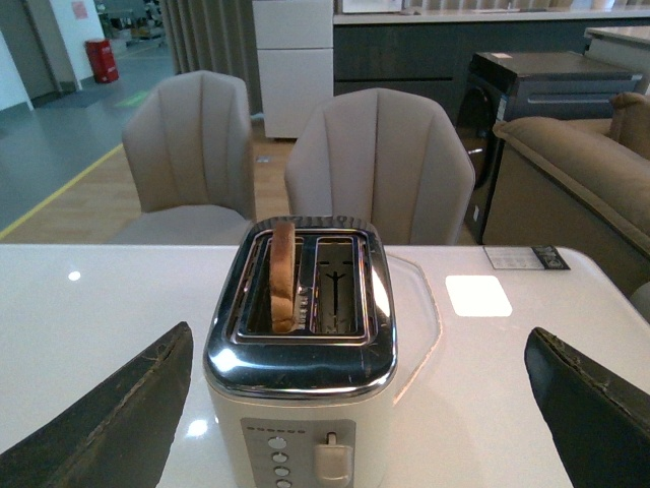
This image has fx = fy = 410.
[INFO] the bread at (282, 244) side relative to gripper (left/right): Left.
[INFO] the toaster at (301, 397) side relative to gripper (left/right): Left.
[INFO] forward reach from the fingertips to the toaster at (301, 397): 4.3 inches.
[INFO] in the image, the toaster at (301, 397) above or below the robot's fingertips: Below.
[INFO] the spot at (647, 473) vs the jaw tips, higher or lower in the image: Lower.
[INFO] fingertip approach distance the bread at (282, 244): 9.1 inches.
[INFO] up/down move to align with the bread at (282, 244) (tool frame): Down 4.1 inches.
